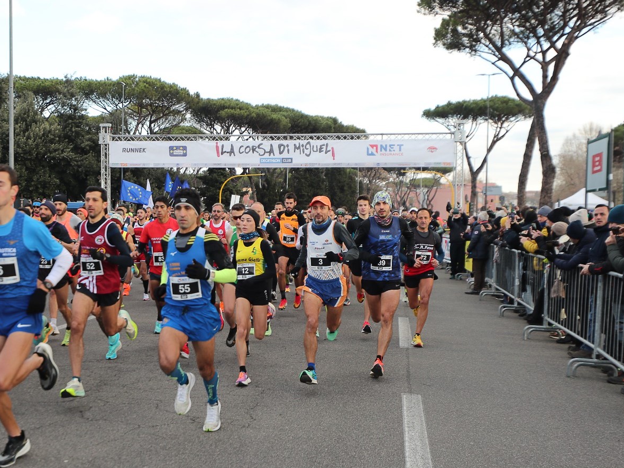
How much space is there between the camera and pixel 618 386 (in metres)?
6.95

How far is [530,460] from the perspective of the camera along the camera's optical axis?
14.8 feet

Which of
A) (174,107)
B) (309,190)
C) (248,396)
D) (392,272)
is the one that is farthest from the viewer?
(309,190)

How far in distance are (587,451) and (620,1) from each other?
23.9 metres

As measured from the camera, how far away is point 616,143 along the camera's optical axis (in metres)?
45.5

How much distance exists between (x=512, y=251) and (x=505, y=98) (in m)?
42.7

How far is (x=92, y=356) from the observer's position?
7.46 m

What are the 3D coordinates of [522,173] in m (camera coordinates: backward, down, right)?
(-30.88, -2.93, 10.10)

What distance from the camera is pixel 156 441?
459cm

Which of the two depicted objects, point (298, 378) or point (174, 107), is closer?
point (298, 378)

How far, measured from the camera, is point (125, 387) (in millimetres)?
6074

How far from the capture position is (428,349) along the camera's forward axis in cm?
854

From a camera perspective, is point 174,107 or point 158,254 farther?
point 174,107

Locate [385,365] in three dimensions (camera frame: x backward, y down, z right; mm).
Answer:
(-7462, 1553, 858)

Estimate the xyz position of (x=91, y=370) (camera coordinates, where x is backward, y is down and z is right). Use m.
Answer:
(-6.76, 1.50, -2.43)

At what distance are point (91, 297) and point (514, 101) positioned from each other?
5051cm

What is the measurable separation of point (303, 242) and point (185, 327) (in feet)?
8.57

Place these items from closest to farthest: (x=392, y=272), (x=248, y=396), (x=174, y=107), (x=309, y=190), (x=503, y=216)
(x=248, y=396)
(x=392, y=272)
(x=503, y=216)
(x=174, y=107)
(x=309, y=190)

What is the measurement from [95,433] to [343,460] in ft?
6.27

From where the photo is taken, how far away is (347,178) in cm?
6922

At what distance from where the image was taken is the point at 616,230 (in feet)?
23.6

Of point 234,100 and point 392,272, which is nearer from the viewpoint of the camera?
point 392,272

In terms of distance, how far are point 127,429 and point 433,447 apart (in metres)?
2.35
